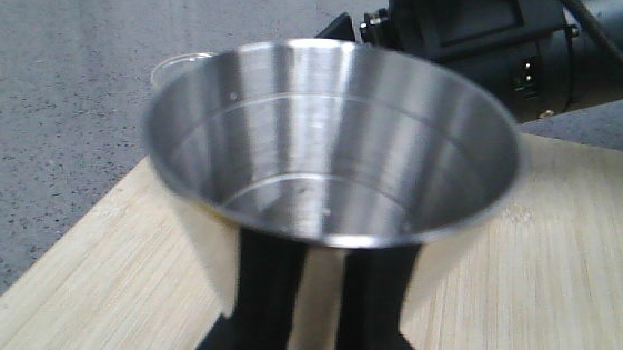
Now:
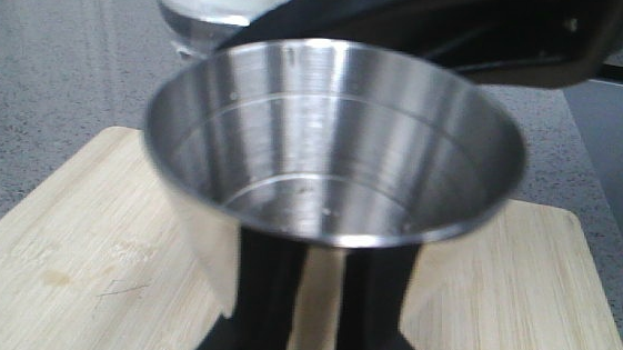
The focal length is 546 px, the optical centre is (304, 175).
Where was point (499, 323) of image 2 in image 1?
[603, 250]
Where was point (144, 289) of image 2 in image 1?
hidden
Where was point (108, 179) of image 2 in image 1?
hidden
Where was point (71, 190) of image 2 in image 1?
hidden
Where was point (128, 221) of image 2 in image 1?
hidden
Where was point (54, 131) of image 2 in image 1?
hidden
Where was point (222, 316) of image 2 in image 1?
on the gripper
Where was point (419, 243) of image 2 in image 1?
on the gripper
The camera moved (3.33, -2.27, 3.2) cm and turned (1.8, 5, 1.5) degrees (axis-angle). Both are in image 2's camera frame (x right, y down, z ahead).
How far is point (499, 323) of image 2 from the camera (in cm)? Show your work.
Match in image 1: (603, 250)
Lens distortion: small
With the camera's turn undone = (603, 250) rotated by (-1.8, -5, -1.5) degrees = (547, 257)
Shift in y = 257 - 323 = -66 px
Pixels from centre = 257 - 175 = 82 px
Depth = (focal length * move down - pixels from centre * move ahead) / shift = (546 * (-2.27) - 82 * 3.2) / (-66) = (-1239.42 - 262.4) / (-66) = -1501.82 / (-66) = 22.8 cm
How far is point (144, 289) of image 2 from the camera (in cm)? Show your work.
Match in image 1: hidden, so can't triangulate
Depth by eye ~ 22.6 cm
